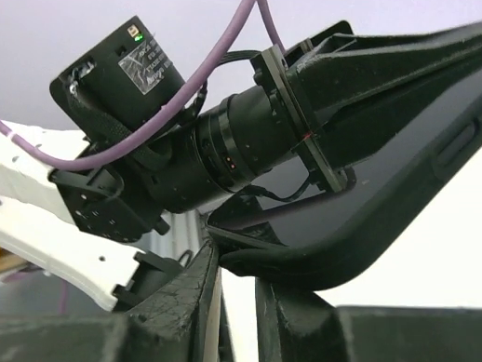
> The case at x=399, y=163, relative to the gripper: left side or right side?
Right, judging by the image.
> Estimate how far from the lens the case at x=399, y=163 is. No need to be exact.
I'd say 10 centimeters.
